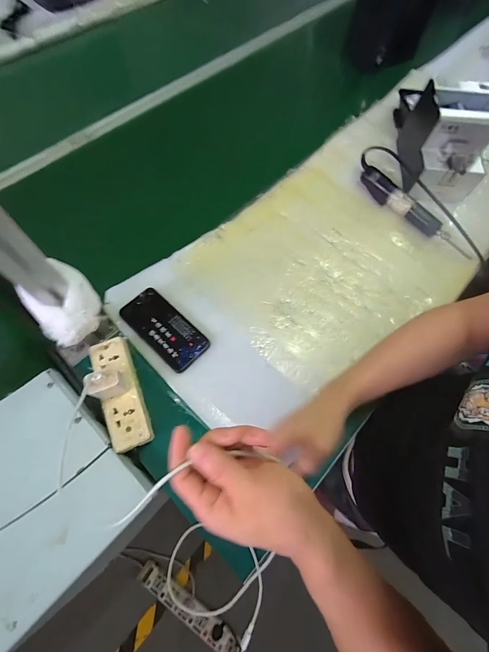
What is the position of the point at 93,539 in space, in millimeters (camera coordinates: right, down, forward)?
(-196, 277, 392)

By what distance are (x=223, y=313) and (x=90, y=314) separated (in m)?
0.215

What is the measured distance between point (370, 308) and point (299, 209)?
26.0 centimetres

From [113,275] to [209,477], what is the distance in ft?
3.434

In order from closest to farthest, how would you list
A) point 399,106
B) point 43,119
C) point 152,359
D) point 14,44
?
point 152,359
point 399,106
point 14,44
point 43,119

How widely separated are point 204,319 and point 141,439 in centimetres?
21.1

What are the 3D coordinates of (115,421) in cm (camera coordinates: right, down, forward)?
(-18.5, 13.8, 43.5)

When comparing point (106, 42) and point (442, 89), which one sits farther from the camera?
point (106, 42)

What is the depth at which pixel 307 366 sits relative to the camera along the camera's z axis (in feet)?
1.661

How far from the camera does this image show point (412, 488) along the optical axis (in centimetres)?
41.5

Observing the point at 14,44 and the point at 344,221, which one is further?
the point at 14,44

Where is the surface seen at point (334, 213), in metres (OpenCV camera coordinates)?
(0.197, -0.246, 0.659)

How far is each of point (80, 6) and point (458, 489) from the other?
4.944ft

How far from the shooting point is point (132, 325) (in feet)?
1.659

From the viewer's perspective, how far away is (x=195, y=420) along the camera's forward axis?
0.468m

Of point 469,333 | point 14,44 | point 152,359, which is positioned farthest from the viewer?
point 14,44

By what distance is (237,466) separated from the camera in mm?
242

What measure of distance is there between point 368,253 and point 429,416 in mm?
323

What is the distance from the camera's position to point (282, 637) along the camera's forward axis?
1.009m

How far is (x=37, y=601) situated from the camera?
35.3cm

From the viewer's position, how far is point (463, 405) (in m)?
0.273

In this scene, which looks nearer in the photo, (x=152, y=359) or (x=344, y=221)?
(x=152, y=359)

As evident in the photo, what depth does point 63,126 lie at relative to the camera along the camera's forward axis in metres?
1.128
